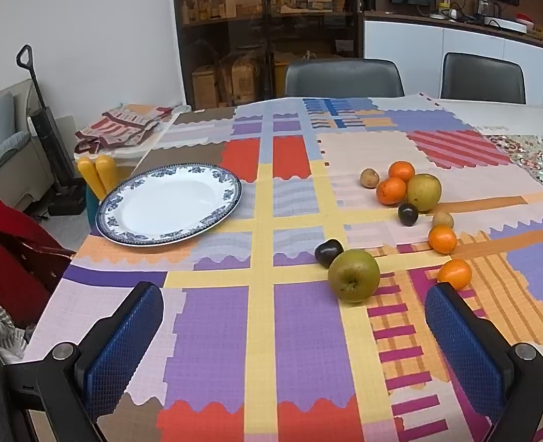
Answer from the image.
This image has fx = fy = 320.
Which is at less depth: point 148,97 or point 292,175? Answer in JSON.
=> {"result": "point 292,175"}
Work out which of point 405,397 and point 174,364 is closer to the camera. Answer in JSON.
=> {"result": "point 405,397"}
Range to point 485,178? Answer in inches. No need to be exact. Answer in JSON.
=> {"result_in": 17}
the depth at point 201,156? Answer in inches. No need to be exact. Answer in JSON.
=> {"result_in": 23}
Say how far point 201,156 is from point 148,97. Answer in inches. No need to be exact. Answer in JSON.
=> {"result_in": 55}
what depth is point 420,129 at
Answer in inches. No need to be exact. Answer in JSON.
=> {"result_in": 24}
